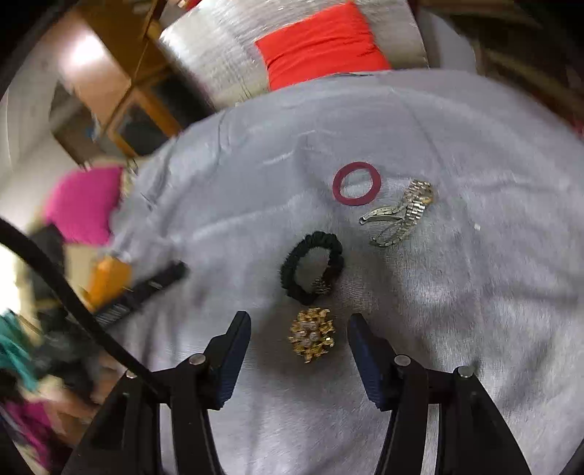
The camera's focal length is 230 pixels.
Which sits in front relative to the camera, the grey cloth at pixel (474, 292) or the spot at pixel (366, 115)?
grey cloth at pixel (474, 292)
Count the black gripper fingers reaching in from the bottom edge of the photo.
Two
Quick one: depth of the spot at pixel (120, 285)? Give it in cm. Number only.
30.8
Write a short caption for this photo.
Gripper over hair accessories on grey fabric
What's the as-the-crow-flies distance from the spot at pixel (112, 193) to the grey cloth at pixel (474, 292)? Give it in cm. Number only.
98.9
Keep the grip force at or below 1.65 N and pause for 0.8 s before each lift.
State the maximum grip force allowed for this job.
1.65 N
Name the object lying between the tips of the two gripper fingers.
A gold beaded, flower-like ornament
